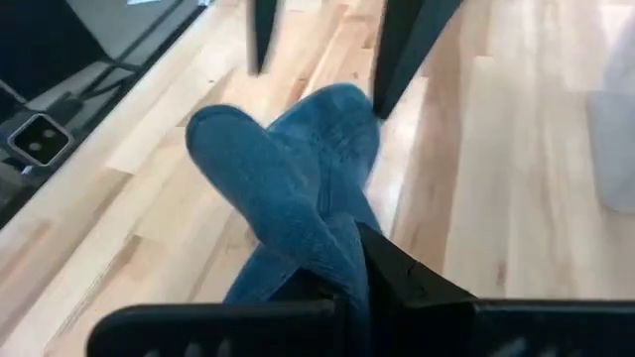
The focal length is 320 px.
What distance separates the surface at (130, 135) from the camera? 363 millimeters, roughly.
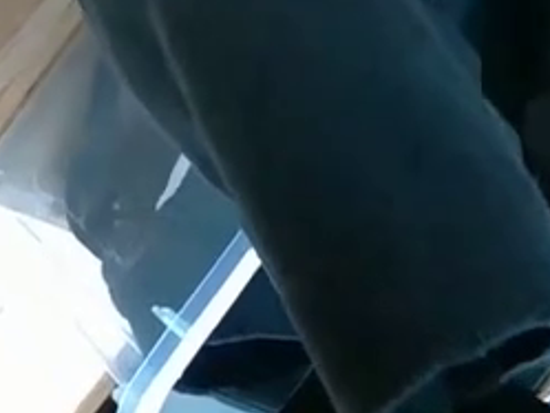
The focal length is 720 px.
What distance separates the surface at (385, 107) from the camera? 88 millimeters, roughly.
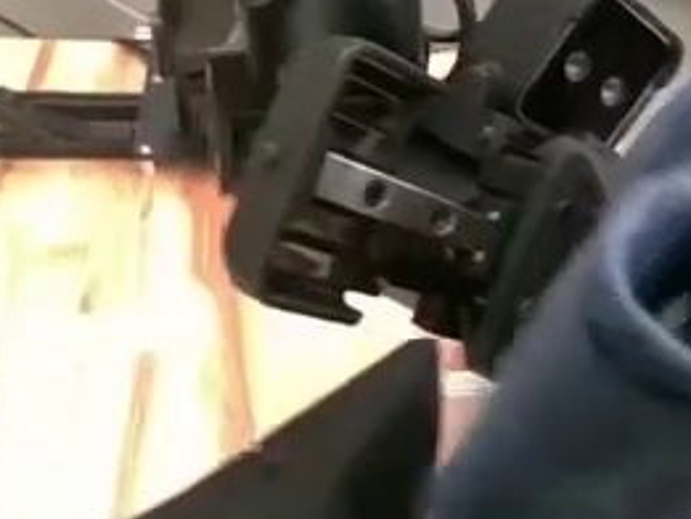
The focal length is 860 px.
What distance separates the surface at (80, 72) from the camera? 930 millimeters, roughly.
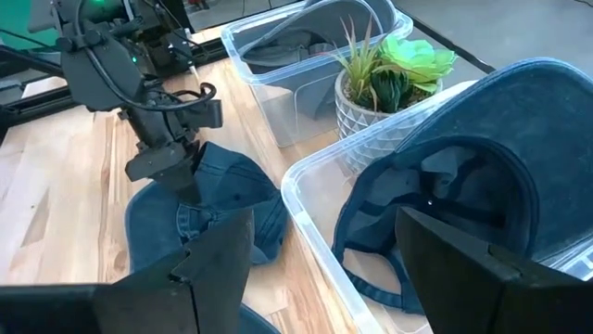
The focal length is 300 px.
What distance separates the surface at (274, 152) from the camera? 503 millimeters, roughly.
